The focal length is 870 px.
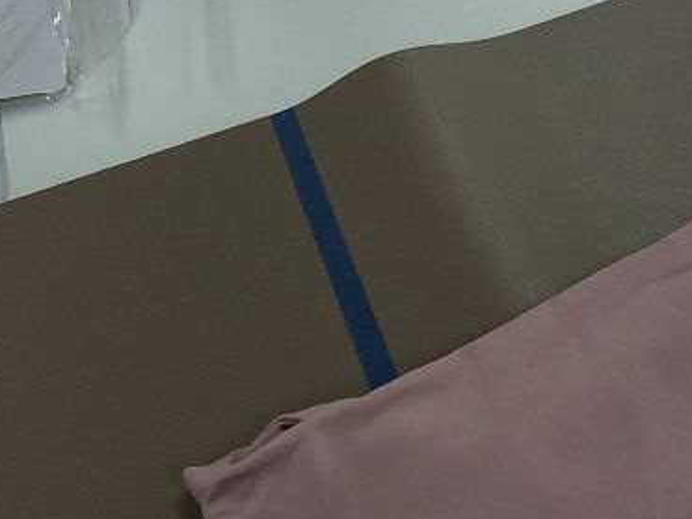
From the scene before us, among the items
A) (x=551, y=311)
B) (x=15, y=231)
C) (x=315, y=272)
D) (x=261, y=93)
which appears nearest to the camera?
(x=551, y=311)

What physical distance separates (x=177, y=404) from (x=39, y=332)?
6.1cm

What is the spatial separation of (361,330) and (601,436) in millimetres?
85

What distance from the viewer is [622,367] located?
0.277m

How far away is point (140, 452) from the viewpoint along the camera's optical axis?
285 mm

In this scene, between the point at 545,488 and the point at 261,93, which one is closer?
the point at 545,488

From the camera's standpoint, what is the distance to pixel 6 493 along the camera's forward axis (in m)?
0.284

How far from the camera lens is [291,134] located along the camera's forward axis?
1.117 feet

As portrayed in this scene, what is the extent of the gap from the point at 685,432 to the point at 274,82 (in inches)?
12.38

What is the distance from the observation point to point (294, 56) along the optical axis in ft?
1.652

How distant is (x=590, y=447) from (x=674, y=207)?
9.5 cm

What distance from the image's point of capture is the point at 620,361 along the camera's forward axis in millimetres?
278

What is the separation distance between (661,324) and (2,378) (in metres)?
0.225

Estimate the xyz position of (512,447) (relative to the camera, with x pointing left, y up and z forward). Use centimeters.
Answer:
(-5.2, -5.8, 26.9)

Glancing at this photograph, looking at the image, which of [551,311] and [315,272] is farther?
[315,272]

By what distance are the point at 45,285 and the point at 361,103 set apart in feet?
0.452

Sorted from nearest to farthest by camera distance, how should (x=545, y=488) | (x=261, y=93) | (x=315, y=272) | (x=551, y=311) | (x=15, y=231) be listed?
1. (x=545, y=488)
2. (x=551, y=311)
3. (x=315, y=272)
4. (x=15, y=231)
5. (x=261, y=93)

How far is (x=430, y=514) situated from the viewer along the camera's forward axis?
0.861 feet

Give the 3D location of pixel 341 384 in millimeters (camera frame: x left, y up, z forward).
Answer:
(1, -41, 288)

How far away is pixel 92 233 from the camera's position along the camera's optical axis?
33.0cm

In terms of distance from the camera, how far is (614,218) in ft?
0.997

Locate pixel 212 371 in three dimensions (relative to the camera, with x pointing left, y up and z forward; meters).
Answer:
(0.045, -0.038, 0.296)

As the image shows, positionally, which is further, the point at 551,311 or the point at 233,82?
the point at 233,82
